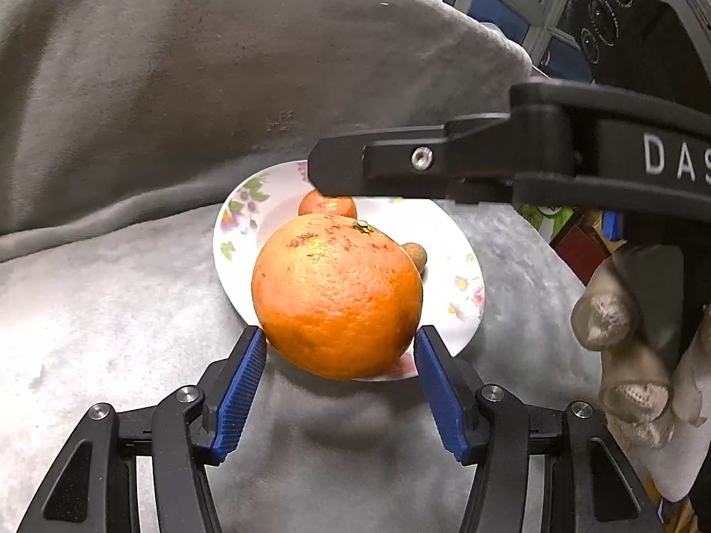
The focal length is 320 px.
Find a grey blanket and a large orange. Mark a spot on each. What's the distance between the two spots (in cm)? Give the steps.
Grey blanket: at (117, 72), depth ≈ 12.0 cm
Large orange: at (336, 292), depth ≈ 9.7 cm
Offset in the image plane ≈ 16.1 cm
Depth offset = 12.0 - 9.7 = 2.3 cm
Distance = sqrt(offset in the image plane^2 + depth offset^2) = sqrt(16.1^2 + 2.3^2) = 16.3 cm
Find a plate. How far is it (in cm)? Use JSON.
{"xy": [270, 196], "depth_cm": 21.6}
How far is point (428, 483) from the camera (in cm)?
12.6
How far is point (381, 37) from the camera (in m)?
0.20
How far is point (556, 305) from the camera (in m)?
0.26
